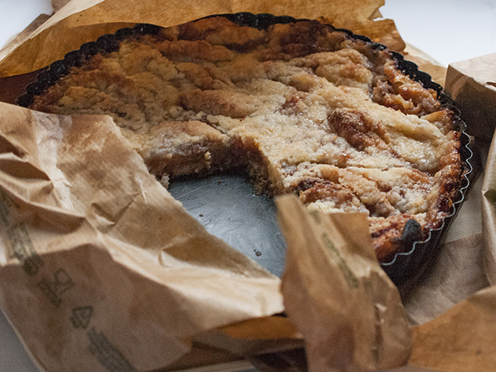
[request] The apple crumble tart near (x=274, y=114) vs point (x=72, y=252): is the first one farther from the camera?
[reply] Yes.
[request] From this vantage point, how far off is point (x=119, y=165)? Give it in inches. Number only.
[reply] 17.6
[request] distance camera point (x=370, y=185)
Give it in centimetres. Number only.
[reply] 46.6
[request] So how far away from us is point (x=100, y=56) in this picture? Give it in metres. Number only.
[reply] 0.520
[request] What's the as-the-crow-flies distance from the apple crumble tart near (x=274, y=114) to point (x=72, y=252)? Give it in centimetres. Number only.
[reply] 15.2
